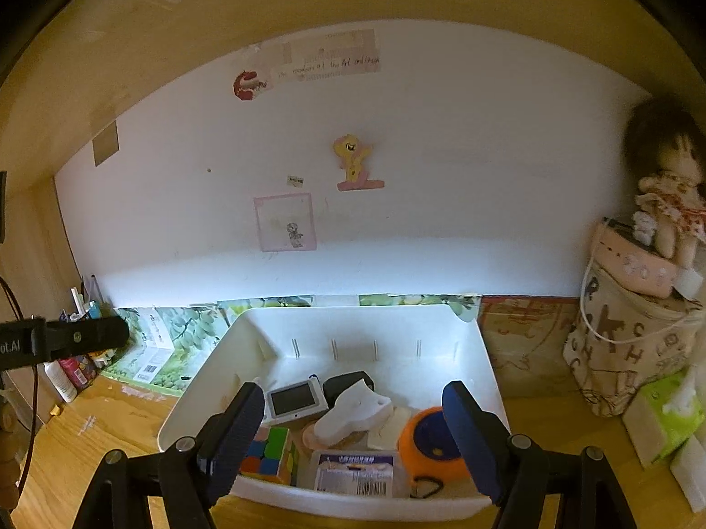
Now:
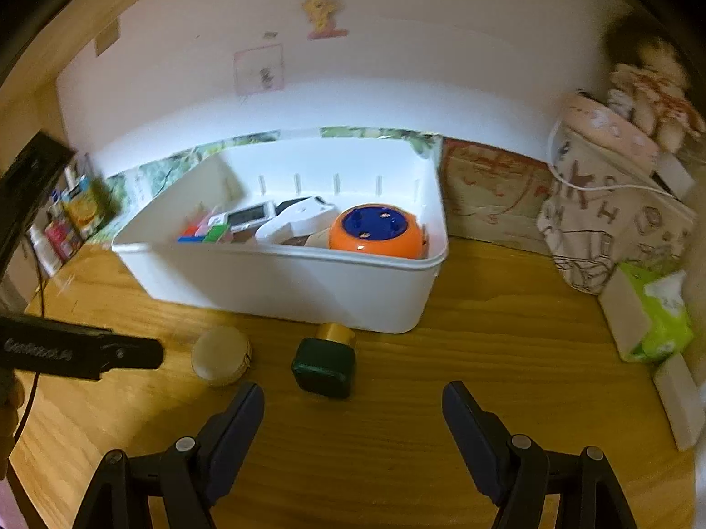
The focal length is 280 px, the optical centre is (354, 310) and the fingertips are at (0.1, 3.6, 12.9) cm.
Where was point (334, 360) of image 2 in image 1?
out of view
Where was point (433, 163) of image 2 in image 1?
[476, 327]
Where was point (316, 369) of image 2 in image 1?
out of view
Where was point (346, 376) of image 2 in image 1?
out of view
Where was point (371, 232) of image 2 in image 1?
[443, 447]
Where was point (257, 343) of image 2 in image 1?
out of view
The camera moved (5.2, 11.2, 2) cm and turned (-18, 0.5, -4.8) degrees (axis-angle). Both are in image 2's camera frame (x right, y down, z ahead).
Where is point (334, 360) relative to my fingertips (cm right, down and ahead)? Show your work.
Match in image 1: out of view, so can't triangulate
Estimated depth: about 17.2 cm
Right of the camera = (x - centre x) * depth / focal length = (334 - 354) * 17.2 / 280 = -1.2 cm
Down from the camera = (y - centre y) * depth / focal length = (360 - 310) * 17.2 / 280 = 3.1 cm
Offset = (right, down, depth) - fingertips = (-1.2, 3.1, 17.2) - (0.1, 3.6, 12.9) = (-1.3, -0.5, 4.3) cm
Would the fingertips close on that exact spot? no
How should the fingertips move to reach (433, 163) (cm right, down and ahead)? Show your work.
Match in image 1: (476, 327)
Lens distortion: too large to triangulate
Estimated depth: about 25.8 cm
Right of the camera: about 8.3 cm
Down from the camera: about -15.5 cm
Offset = (right, down, depth) - fingertips = (8.3, -15.5, 25.8) - (0.1, 3.6, 12.9) = (8.2, -19.1, 12.9) cm
Would the fingertips close on that exact spot? no
